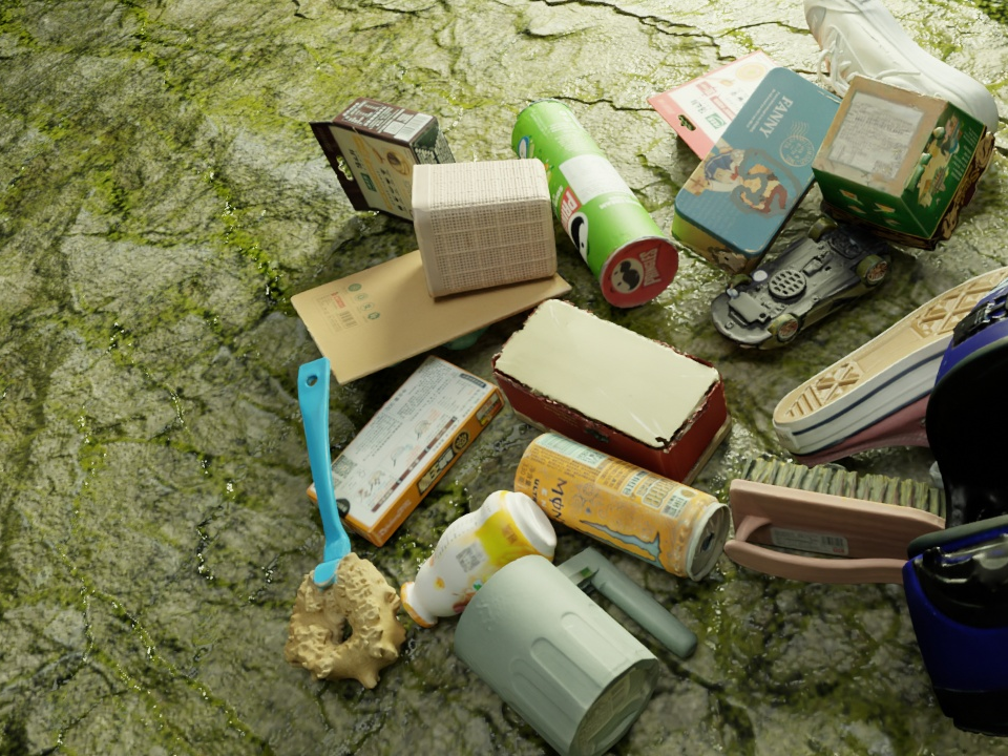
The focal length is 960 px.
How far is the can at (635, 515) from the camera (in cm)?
66.6
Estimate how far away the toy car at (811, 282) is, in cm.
76.4
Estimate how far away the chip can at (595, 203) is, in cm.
86.1
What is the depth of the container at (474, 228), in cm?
81.9
